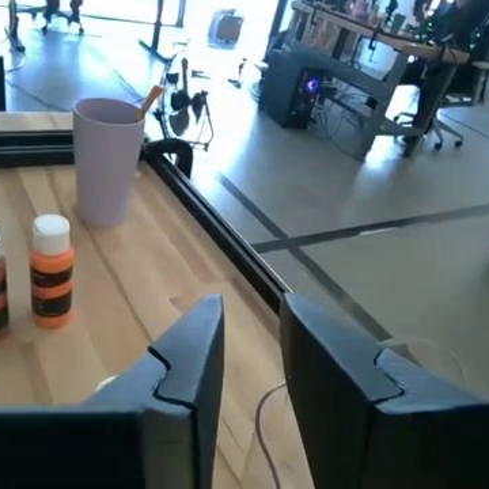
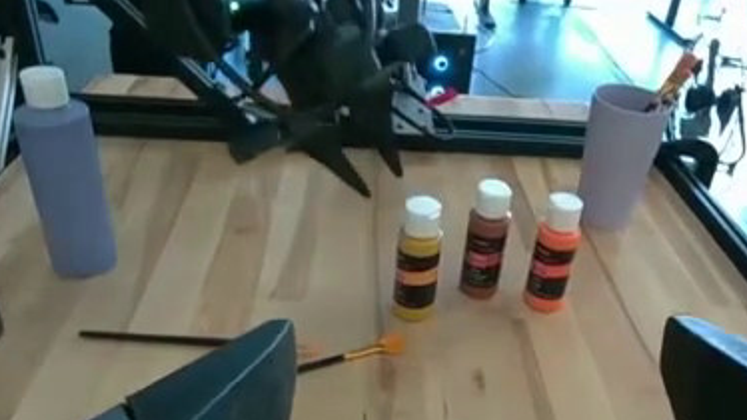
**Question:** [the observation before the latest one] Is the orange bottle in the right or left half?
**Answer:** left

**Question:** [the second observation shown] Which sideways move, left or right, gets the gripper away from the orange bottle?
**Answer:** left

